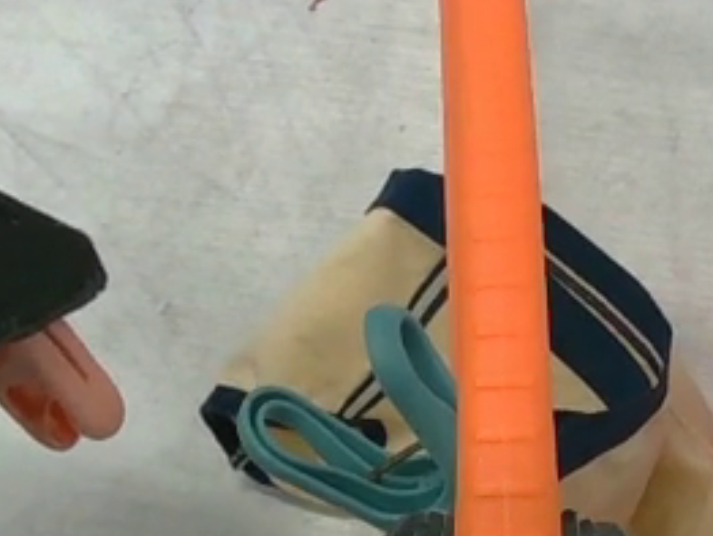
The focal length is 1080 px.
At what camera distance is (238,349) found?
369 millimetres

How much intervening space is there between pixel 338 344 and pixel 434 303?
0.108ft

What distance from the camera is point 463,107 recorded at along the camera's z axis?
0.437 ft

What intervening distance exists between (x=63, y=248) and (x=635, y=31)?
9.92 inches

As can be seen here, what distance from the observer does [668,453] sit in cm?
29.3

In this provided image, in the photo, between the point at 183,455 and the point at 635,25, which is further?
the point at 635,25

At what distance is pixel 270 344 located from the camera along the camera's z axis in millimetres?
324

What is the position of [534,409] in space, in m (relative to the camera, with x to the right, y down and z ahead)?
(0.020, 0.016, 0.117)

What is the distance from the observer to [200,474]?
0.349 m

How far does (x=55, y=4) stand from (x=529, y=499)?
15.79 inches

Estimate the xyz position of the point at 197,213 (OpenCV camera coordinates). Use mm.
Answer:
(-56, -18, 401)

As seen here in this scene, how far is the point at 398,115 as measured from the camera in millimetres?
405

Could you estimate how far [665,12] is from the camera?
0.406 meters

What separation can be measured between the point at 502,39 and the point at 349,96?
278mm

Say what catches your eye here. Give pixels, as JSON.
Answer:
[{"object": "orange hanger", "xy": [483, 208]}, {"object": "teal clip", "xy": [336, 447]}]

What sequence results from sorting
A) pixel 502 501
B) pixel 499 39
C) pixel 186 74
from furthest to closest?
pixel 186 74 > pixel 499 39 > pixel 502 501

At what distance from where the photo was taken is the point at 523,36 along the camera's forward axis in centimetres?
14.0

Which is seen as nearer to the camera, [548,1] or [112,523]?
[112,523]
